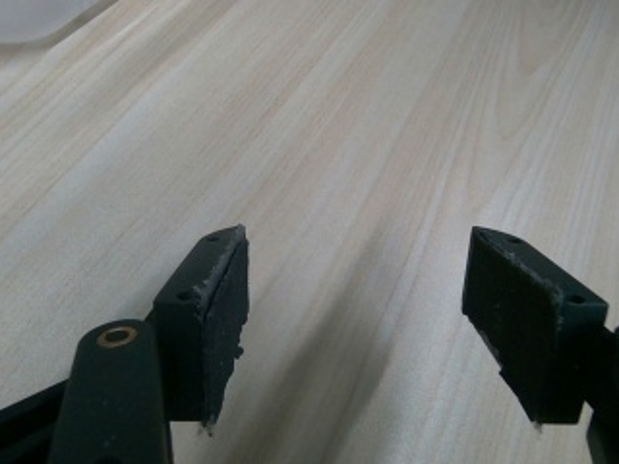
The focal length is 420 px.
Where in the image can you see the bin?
(6, 16)

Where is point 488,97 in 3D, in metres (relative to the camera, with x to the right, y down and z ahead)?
(0.075, -0.056, 0.173)

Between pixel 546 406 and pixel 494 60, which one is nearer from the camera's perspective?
pixel 546 406

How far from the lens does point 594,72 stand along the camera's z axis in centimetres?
19.5

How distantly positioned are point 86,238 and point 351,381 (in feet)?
0.28

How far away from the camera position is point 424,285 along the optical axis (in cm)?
13.5

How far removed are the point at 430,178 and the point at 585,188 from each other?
6.9cm

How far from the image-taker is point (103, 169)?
0.423 ft

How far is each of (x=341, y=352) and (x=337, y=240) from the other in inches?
1.38

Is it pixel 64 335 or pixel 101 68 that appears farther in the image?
pixel 101 68

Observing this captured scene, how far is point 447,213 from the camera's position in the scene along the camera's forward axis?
0.15 metres

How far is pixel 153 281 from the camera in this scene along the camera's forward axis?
0.391ft

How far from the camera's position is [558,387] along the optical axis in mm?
68

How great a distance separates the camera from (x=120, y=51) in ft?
0.48

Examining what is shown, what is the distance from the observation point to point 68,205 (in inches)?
4.83

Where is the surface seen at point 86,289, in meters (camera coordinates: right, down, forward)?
(-0.061, 0.016, 0.115)

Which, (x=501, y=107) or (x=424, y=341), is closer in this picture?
(x=424, y=341)

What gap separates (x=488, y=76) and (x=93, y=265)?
0.555 feet
